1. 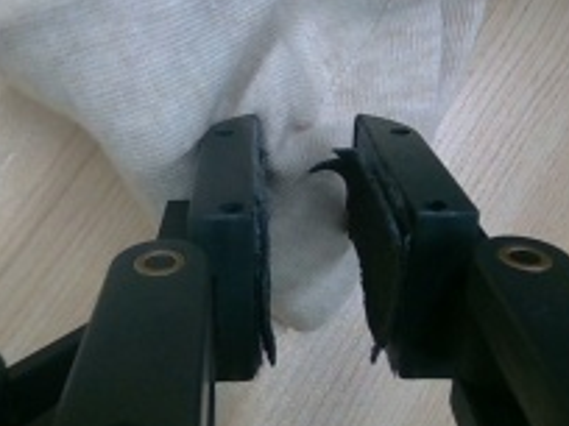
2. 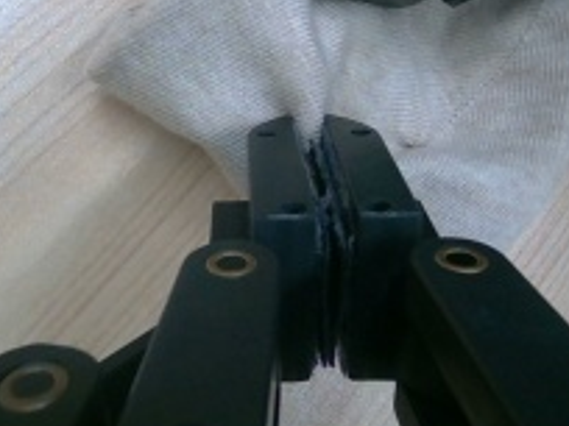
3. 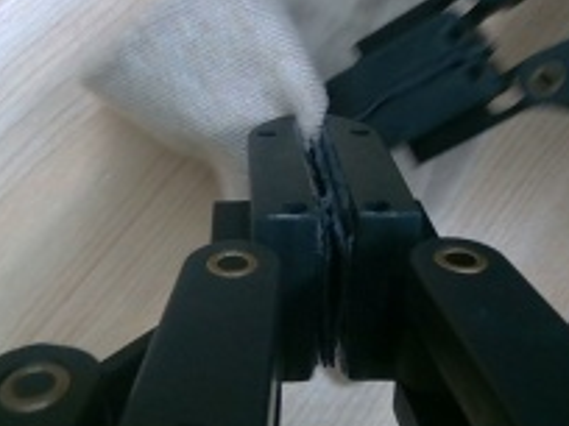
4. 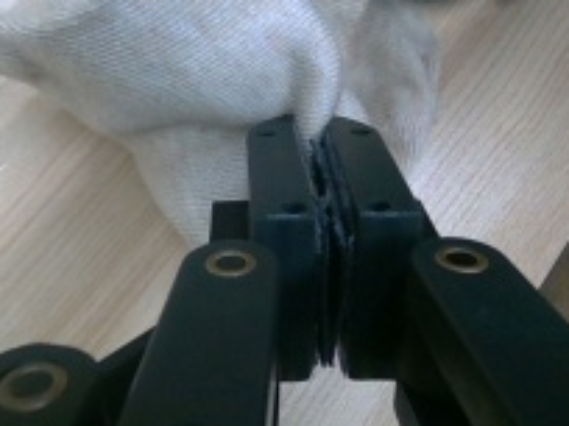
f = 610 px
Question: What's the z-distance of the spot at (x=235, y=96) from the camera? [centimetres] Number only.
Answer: 8.7

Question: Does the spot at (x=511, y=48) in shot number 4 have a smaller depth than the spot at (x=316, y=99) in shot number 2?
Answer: no

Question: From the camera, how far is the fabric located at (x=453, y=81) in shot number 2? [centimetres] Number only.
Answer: 11.3

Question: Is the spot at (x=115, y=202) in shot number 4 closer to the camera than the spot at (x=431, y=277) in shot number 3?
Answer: no

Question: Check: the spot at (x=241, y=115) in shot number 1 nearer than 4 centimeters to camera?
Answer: no

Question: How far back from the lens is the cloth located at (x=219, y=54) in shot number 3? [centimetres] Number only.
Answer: 9.3

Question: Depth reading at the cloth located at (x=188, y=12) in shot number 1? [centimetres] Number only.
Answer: 8.7

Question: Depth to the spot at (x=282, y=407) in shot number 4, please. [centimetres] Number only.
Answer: 14.2

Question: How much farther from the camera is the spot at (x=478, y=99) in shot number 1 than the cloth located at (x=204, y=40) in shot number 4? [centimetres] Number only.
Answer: 6.4

